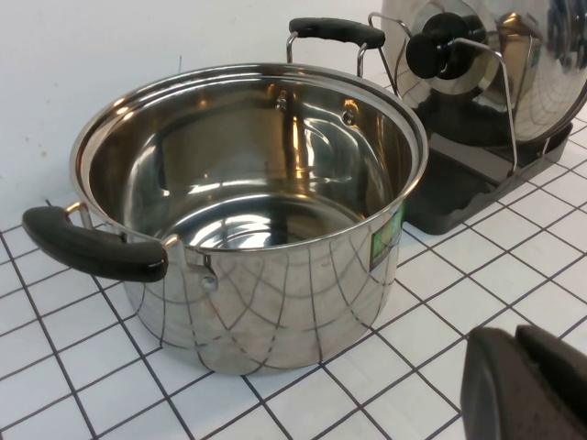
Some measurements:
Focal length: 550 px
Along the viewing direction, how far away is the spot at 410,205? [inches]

20.7 in

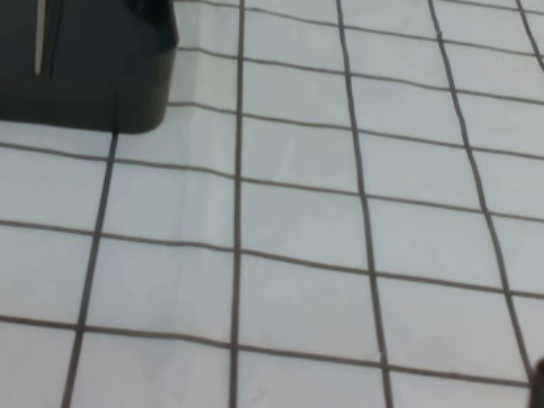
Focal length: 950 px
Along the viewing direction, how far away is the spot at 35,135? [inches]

13.9 in

